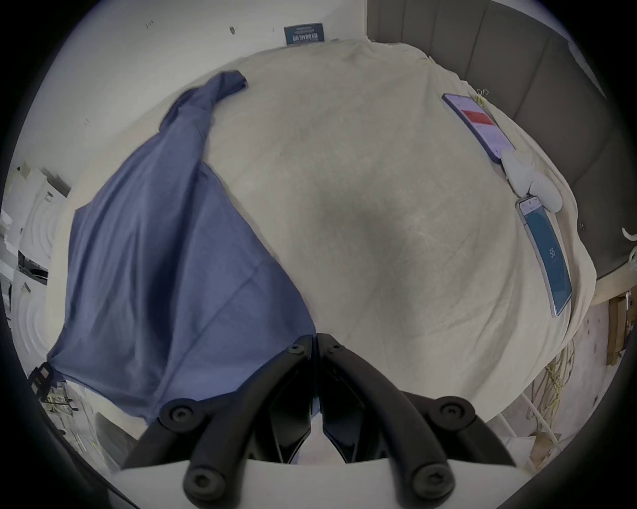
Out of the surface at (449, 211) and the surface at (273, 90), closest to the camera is the surface at (449, 211).
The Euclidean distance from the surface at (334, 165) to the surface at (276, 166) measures 2.4 inches.
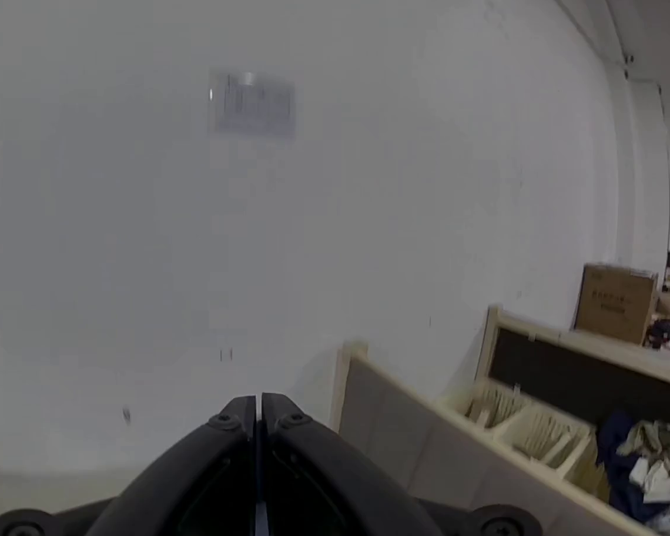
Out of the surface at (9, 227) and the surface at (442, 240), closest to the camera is the surface at (9, 227).
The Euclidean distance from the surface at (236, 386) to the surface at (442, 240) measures 32.8 inches.
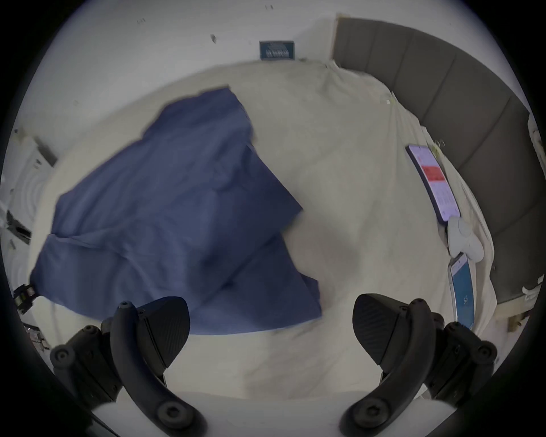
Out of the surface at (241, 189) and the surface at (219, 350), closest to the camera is the surface at (219, 350).
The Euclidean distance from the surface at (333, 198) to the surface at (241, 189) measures 4.3 inches.
